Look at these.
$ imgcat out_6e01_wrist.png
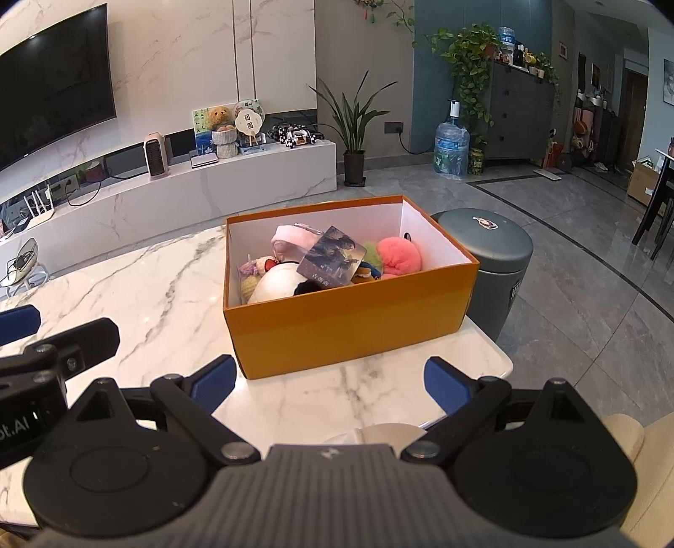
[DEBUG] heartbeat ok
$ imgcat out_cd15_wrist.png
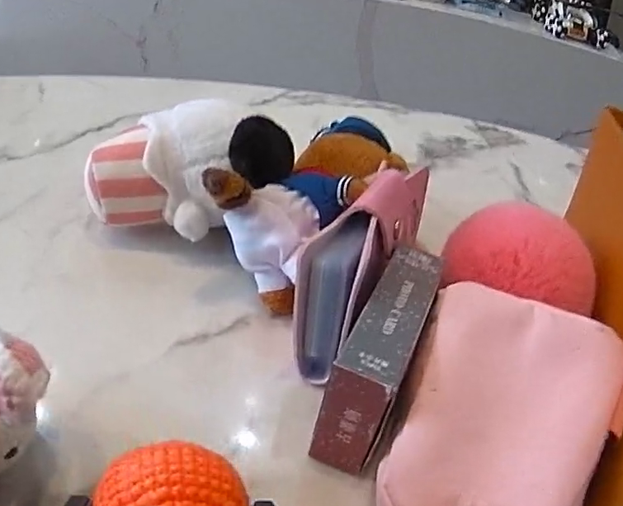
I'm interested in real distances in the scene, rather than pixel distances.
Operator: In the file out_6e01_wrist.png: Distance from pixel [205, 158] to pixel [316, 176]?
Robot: 2.1 ft
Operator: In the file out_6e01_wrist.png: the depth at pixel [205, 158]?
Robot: 5.1 ft
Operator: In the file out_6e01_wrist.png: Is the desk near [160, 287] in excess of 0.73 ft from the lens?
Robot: Yes
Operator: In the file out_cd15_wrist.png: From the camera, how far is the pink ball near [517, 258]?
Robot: 0.9 ft
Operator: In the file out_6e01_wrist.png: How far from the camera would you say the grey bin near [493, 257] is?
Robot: 1.9 ft
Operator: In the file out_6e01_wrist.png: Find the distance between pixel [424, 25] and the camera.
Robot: 5.4 ft
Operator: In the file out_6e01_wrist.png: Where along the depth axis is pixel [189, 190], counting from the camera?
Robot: 4.8 ft
